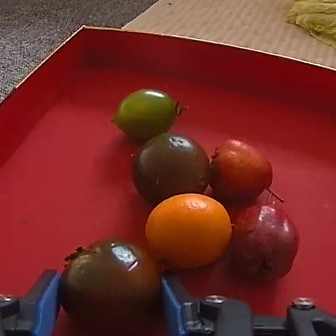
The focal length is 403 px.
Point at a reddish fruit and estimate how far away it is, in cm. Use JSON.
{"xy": [240, 170], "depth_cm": 18.5}
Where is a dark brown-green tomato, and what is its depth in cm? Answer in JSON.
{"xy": [111, 282], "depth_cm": 12.7}
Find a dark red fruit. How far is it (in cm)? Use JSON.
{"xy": [263, 239], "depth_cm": 15.5}
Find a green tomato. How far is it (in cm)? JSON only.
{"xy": [145, 114], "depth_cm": 22.3}
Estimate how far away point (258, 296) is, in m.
0.165
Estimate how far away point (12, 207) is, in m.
0.216
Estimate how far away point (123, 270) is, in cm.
12.8
